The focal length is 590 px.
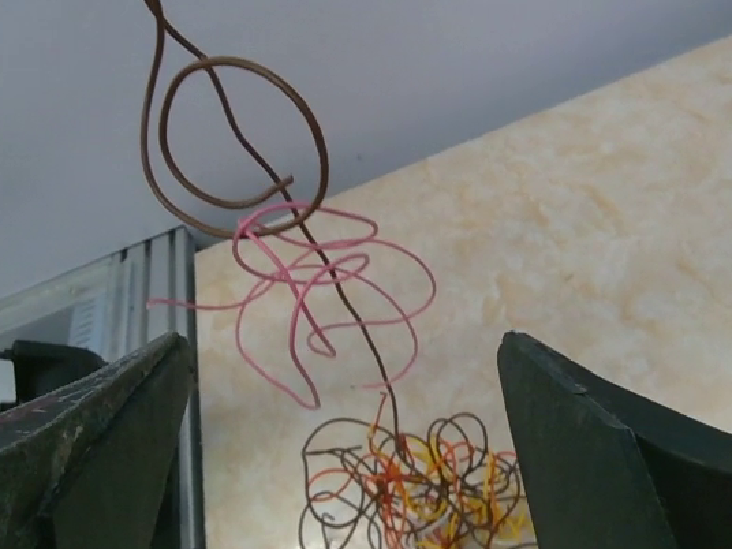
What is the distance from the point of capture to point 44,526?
7.7 cm

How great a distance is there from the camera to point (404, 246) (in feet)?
1.766

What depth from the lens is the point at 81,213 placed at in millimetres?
626

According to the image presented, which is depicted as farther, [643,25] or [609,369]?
[643,25]

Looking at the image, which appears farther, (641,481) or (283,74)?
(283,74)

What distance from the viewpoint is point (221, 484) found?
0.437 m

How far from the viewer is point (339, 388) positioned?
0.459m

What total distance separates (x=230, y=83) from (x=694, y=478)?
0.570 meters

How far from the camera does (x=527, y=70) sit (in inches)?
24.72

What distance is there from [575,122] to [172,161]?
0.408m

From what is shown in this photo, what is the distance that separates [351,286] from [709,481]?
467 millimetres

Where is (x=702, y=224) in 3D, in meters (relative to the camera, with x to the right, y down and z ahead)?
(0.261, -0.039, 0.454)

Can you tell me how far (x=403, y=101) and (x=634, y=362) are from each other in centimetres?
35.8

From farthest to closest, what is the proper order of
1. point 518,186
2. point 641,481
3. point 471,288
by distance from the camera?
point 518,186
point 471,288
point 641,481

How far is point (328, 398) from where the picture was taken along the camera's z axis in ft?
1.500

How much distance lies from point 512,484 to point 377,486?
89 millimetres

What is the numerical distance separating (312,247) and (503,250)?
0.184 m

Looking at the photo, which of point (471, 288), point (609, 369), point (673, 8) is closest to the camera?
point (609, 369)

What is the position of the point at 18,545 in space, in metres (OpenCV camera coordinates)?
(-0.042, 0.033, 0.071)

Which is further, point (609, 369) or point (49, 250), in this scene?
point (49, 250)

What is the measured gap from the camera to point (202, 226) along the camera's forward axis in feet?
2.126

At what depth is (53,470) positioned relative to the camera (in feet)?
0.262

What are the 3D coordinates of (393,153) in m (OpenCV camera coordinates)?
(0.031, -0.136, 0.661)
